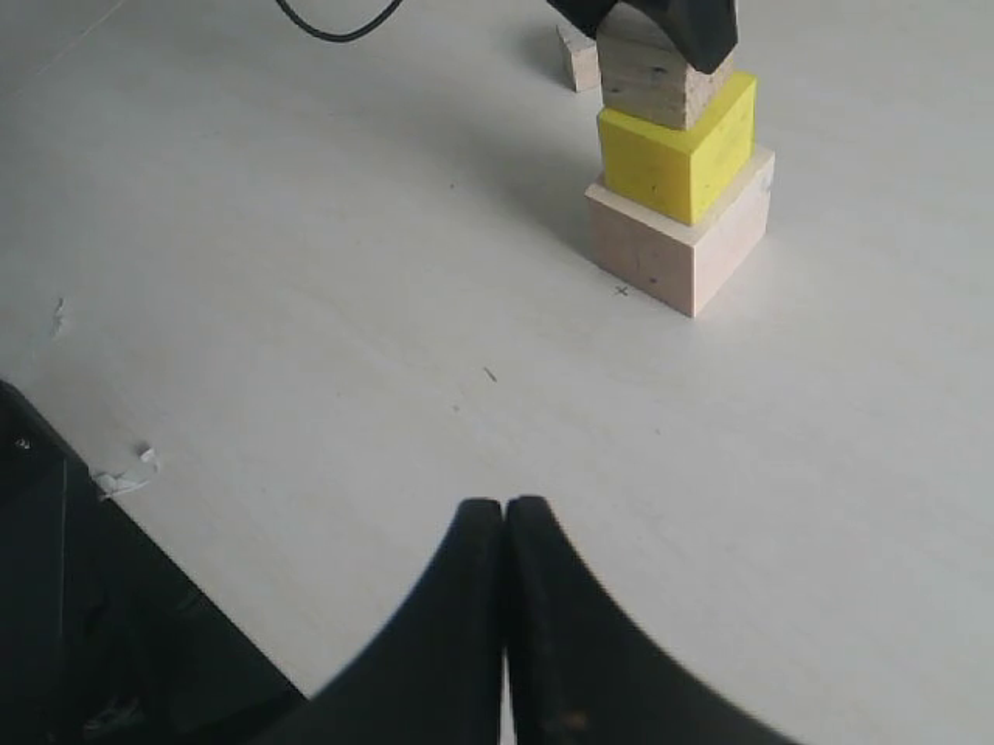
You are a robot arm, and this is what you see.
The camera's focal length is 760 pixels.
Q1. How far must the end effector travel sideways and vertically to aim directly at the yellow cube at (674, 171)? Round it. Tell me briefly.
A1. Just 10 centimetres right and 2 centimetres up.

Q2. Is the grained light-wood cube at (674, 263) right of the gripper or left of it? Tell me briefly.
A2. Right!

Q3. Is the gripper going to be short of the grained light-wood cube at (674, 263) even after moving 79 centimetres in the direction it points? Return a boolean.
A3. False

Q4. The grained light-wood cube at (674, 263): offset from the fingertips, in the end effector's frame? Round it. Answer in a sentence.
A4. Move the gripper 11 centimetres right, 4 centimetres down and 34 centimetres forward.

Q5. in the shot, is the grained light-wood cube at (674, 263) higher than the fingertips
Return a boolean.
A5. True.

